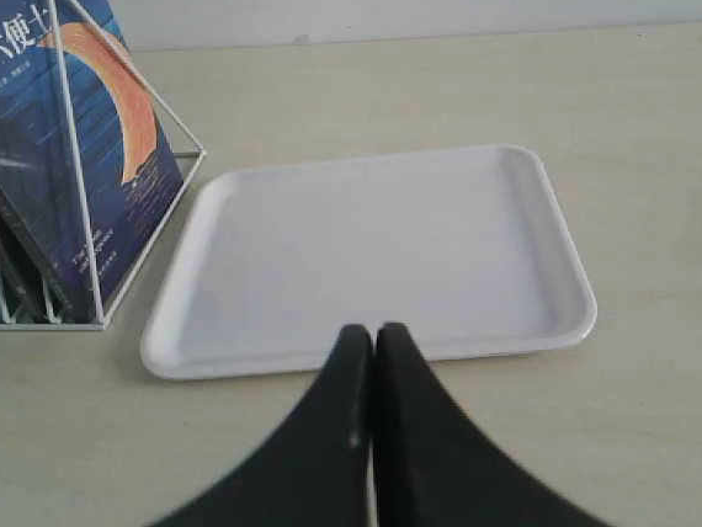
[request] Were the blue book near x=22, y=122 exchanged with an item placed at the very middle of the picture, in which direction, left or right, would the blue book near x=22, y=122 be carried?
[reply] right
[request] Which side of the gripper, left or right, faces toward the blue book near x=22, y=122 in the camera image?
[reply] left
